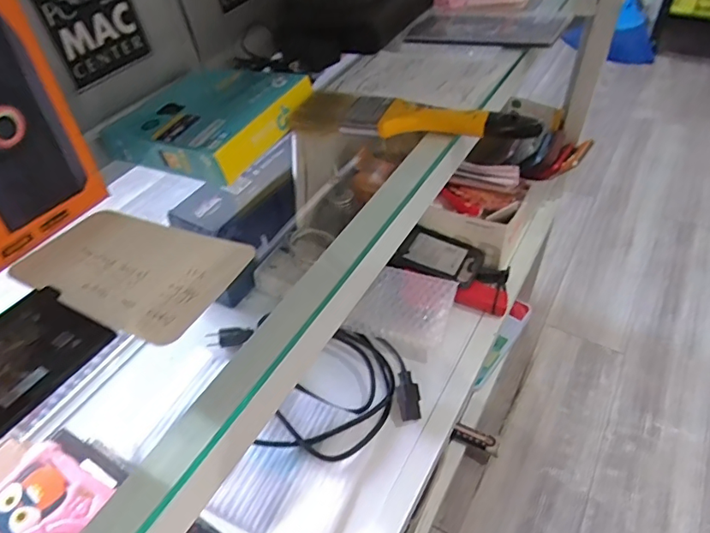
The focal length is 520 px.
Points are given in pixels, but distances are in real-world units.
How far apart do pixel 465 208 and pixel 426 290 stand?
0.121 meters

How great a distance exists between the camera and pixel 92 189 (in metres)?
0.404

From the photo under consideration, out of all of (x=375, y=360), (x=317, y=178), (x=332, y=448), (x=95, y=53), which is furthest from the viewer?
(x=317, y=178)

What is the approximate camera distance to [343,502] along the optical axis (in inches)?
20.45

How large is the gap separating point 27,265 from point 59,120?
0.336 ft

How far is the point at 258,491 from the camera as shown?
52.4 cm

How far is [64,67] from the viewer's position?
41.4 cm

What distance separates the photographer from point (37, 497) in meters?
0.475

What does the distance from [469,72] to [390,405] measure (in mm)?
357

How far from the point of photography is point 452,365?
58.6 cm

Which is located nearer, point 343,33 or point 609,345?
point 343,33

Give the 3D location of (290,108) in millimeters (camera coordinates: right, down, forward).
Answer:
(-54, -132, 435)

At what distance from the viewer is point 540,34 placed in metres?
0.502

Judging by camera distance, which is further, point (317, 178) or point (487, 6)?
point (317, 178)

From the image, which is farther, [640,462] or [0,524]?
[640,462]

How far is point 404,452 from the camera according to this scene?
55.6cm

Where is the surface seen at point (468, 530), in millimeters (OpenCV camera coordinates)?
(169, 390, 769)

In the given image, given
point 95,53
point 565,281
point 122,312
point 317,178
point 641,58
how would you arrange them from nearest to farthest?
1. point 122,312
2. point 95,53
3. point 317,178
4. point 565,281
5. point 641,58

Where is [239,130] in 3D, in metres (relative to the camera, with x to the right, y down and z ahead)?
(-0.088, -0.104, 0.397)

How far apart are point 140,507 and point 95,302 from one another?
0.145m

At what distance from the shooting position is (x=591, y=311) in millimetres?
1028

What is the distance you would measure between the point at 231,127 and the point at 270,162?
0.270 m

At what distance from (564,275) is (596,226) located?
0.191m
